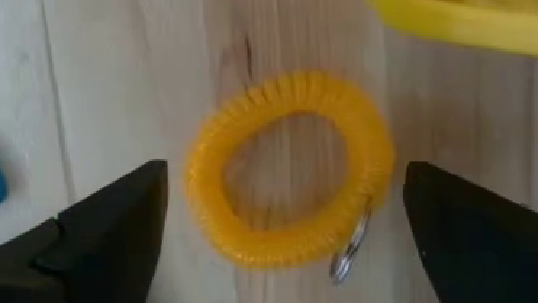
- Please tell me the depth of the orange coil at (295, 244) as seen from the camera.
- 122 mm
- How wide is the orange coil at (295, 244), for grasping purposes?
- 55 mm
